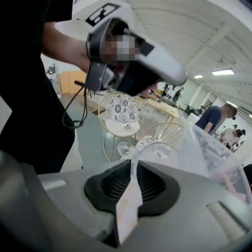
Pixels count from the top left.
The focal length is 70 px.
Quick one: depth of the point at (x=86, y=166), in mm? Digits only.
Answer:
848
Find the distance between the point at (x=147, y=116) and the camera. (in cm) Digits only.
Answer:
279.2
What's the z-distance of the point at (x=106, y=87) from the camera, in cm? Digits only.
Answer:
12.5
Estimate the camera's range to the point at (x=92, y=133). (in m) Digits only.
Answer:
1.249
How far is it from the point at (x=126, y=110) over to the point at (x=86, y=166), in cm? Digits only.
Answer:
90.6
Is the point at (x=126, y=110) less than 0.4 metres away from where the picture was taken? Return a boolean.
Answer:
False
